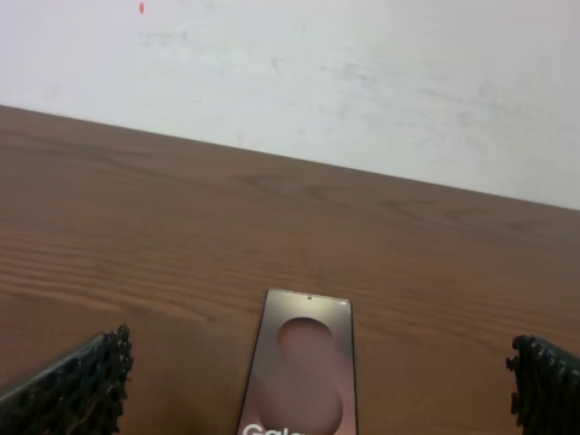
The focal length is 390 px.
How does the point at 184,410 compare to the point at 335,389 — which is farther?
the point at 335,389

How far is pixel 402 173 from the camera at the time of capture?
624 millimetres

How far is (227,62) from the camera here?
21.55 inches

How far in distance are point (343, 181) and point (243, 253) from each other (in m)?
0.232

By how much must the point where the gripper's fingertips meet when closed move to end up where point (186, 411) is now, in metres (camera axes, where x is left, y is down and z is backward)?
(0.074, 0.089, -0.161)

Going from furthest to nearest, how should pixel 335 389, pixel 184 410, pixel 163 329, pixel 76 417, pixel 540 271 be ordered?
1. pixel 540 271
2. pixel 163 329
3. pixel 335 389
4. pixel 184 410
5. pixel 76 417

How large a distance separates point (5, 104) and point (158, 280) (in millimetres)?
426

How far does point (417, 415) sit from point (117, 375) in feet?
0.808

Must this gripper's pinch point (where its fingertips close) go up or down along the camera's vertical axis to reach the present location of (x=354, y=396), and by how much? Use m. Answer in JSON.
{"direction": "down", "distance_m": 0.096}

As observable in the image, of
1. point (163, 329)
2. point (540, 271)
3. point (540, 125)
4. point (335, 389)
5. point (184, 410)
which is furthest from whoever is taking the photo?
point (540, 125)

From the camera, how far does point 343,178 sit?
585 mm

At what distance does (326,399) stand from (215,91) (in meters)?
0.443

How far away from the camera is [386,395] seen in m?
0.283

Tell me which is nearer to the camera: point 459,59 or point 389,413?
point 389,413

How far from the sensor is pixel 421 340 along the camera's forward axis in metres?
0.335

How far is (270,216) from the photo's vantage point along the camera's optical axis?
0.461 m

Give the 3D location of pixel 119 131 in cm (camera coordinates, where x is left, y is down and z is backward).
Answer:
(24.2, -12.3, -58.6)

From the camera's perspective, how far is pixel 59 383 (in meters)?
0.076

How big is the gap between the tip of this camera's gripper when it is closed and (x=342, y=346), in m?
0.229

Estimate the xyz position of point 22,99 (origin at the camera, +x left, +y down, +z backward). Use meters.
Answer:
(0.369, -0.164, -0.582)

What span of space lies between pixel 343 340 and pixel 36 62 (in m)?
0.545

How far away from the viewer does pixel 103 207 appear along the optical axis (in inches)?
16.71

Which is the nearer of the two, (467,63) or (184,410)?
(184,410)

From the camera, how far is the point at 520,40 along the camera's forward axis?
1.706 ft

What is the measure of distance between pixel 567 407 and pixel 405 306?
12.10 inches

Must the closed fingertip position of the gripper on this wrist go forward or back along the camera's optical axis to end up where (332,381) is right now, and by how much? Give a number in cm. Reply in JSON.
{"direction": "forward", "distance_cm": 19.1}

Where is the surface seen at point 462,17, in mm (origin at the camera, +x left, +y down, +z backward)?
(-234, -272, -509)
